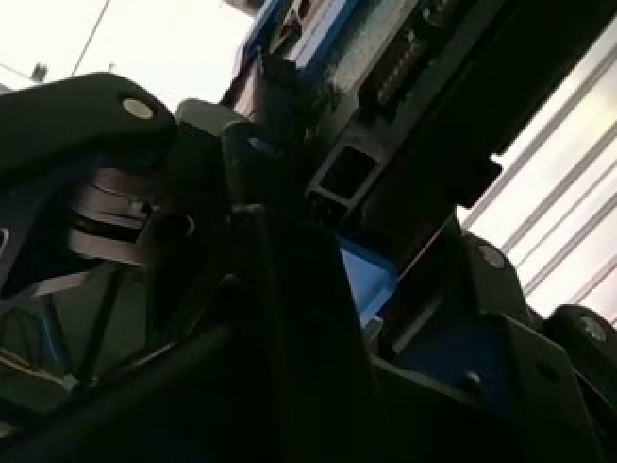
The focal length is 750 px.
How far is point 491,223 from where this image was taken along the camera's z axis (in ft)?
1.854

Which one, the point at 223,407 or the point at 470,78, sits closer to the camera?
the point at 223,407

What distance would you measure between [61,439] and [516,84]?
81 millimetres

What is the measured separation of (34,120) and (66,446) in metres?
0.049

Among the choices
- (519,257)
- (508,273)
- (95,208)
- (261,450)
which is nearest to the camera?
(261,450)

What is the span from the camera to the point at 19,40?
481 millimetres

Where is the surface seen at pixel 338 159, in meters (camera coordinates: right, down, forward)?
(0.005, -0.012, 0.122)

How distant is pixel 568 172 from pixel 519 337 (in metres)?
0.462

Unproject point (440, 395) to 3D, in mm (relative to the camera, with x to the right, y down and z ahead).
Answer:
(17, 21, 96)

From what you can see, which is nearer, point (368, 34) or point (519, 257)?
point (368, 34)

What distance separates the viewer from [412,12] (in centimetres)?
11.3

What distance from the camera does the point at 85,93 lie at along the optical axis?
0.109 metres

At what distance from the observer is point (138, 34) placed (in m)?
0.478

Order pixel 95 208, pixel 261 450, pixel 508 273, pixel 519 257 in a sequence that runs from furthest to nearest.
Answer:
1. pixel 519 257
2. pixel 508 273
3. pixel 95 208
4. pixel 261 450

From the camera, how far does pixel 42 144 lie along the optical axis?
9.6 cm

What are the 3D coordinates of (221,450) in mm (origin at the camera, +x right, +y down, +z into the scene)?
(-9, 22, 76)

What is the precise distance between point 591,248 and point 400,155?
1.637 ft

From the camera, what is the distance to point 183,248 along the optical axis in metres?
0.118

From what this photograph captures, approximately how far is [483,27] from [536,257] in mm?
499

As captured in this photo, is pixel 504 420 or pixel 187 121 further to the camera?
pixel 187 121

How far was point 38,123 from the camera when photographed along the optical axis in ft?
0.324

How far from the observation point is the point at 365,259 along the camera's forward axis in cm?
12.9

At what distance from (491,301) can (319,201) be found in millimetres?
32
